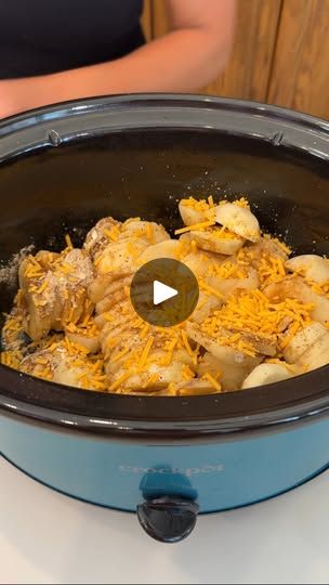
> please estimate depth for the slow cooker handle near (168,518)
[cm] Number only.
72.3
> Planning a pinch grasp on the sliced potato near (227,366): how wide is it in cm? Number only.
4.8
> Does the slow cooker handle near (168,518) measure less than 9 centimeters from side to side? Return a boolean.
True
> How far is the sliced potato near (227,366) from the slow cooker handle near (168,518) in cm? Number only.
14.8
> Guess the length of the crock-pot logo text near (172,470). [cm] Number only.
8.1
